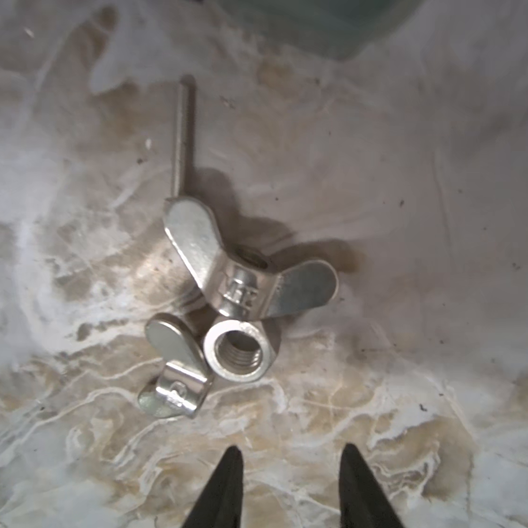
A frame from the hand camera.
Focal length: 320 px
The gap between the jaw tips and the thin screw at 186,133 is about 10 cm.
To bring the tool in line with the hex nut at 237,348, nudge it left.
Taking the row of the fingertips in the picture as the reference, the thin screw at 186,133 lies above it.
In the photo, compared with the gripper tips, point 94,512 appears lower.
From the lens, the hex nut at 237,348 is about 12 cm away.
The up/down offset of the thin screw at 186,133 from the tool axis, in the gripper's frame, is 8 cm up.
